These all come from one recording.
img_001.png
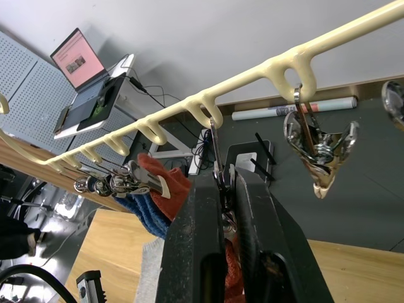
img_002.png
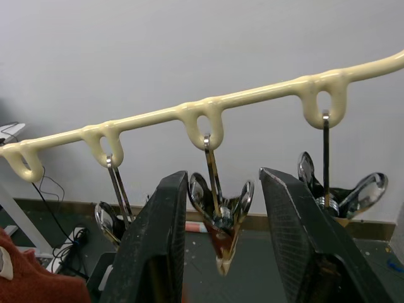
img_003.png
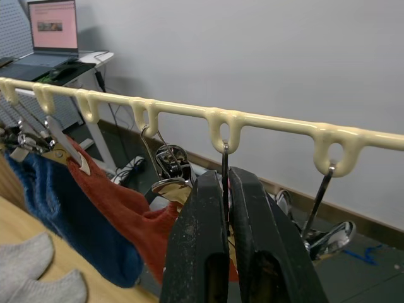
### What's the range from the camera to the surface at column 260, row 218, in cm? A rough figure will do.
7 centimeters.

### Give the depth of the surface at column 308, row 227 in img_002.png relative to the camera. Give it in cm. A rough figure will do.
6 centimeters.

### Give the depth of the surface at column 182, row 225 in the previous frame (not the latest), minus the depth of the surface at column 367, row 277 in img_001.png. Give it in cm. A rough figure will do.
-16 centimeters.

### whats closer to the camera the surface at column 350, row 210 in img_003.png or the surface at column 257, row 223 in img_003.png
The surface at column 257, row 223 in img_003.png.

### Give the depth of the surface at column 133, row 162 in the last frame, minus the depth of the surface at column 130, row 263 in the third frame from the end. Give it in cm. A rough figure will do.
89 centimeters.

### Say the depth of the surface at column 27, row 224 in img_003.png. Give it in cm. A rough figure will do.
39 centimeters.

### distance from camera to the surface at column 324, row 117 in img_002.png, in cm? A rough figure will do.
10 centimeters.

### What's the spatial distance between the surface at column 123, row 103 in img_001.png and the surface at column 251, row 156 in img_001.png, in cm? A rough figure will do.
65 centimeters.

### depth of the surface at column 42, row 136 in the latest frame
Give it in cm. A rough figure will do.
17 centimeters.

